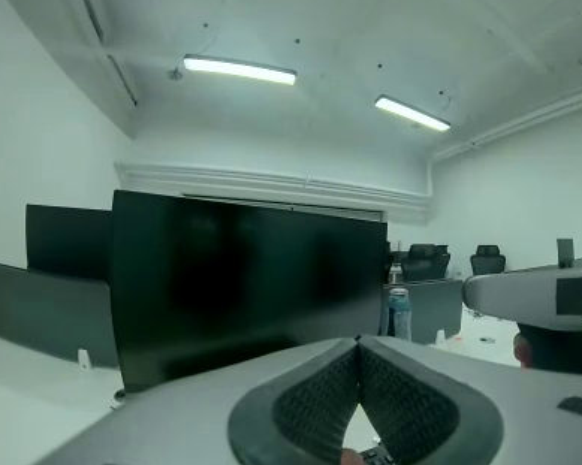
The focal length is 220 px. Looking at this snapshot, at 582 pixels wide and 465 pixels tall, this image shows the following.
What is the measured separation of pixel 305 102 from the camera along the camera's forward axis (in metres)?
3.312

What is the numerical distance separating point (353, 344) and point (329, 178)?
3.580 metres

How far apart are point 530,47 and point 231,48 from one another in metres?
3.657

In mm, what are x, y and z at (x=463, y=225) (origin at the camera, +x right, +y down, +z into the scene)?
(2809, -117, 3019)

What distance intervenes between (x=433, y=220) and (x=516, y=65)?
2.943 metres

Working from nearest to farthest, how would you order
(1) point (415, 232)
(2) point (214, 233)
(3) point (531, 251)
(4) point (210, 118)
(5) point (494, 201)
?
(2) point (214, 233)
(3) point (531, 251)
(5) point (494, 201)
(4) point (210, 118)
(1) point (415, 232)

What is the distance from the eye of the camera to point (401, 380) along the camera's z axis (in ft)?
0.221

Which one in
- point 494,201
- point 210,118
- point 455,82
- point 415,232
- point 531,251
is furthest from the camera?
point 415,232

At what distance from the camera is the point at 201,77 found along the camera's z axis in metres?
2.963

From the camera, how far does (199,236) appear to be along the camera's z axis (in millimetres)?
417

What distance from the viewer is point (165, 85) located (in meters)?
3.127

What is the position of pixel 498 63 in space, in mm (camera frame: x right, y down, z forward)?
(2412, -2177, 1603)

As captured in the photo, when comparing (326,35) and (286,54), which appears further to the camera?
(286,54)

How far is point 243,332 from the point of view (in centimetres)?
44.7

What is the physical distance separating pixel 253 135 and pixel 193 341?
3504 millimetres

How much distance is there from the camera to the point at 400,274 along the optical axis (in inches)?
117.39

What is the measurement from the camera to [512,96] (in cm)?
196.1

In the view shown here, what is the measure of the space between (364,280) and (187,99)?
13.161 feet

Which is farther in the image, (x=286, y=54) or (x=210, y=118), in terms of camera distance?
(x=210, y=118)

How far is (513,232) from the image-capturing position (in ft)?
7.036

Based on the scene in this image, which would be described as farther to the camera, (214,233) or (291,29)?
(291,29)

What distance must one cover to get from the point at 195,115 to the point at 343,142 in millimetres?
2427

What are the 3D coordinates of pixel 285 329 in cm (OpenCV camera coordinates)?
(-1.9, 21.1, 48.1)
